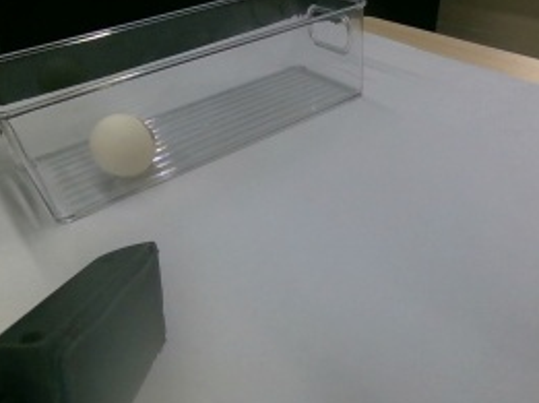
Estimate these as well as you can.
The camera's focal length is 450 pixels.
Edge to edge, the white ball spans 37 mm.
The white ball is at a depth of 269 mm.
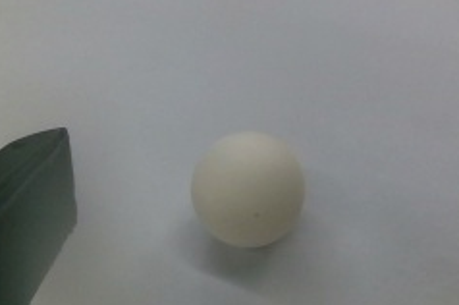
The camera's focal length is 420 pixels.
The white ball is at a depth of 136 mm.
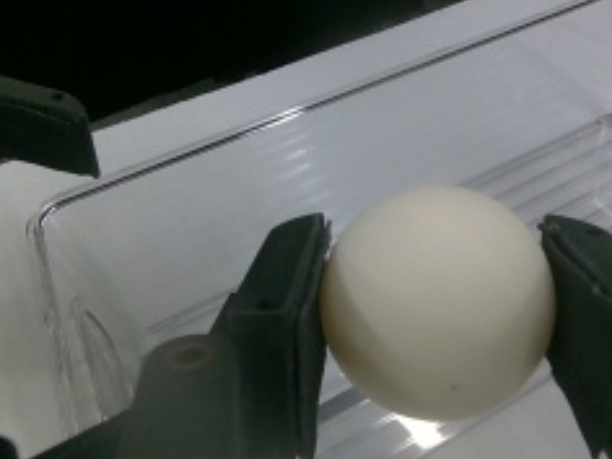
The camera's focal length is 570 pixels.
The white ball is at a depth of 83 mm.
